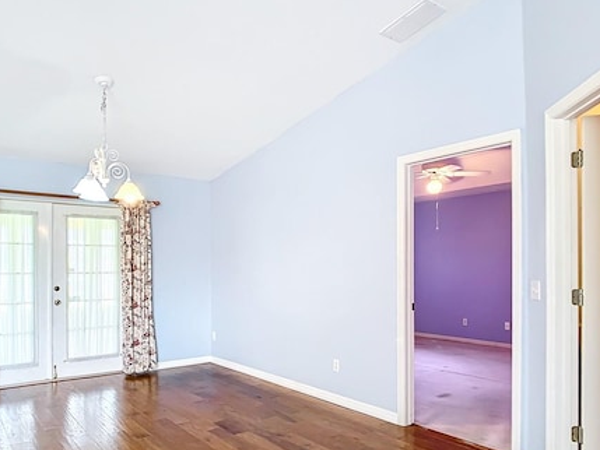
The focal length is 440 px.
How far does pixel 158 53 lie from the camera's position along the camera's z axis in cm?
346

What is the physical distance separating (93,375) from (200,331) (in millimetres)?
1526

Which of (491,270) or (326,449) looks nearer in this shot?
(326,449)

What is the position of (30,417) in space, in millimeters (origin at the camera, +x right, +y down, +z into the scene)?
(-2454, 1746, 3682)

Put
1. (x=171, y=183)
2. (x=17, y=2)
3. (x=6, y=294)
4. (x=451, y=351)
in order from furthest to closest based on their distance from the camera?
(x=451, y=351), (x=171, y=183), (x=6, y=294), (x=17, y=2)

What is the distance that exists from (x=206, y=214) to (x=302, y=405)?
323cm

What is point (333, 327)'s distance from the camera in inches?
169

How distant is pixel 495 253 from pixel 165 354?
18.8 ft

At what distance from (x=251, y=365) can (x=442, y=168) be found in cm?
326

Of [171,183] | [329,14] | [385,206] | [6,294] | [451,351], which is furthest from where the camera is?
[451,351]

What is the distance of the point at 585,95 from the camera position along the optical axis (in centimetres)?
241

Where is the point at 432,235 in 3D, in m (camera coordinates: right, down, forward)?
(2.55, 0.24, 8.83)

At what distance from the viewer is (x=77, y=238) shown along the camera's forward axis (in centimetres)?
524

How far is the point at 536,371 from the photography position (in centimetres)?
285

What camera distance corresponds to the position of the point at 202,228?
20.6 ft

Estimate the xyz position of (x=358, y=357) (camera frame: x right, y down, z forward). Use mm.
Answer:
(531, 1222, 4013)

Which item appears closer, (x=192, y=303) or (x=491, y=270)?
(x=192, y=303)

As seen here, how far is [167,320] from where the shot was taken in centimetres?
578

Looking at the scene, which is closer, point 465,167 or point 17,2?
point 17,2

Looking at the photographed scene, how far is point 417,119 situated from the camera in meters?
3.76

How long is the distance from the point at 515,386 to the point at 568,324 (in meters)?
0.64

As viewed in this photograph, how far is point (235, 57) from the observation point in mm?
3679

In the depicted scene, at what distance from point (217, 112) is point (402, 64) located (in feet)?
5.96
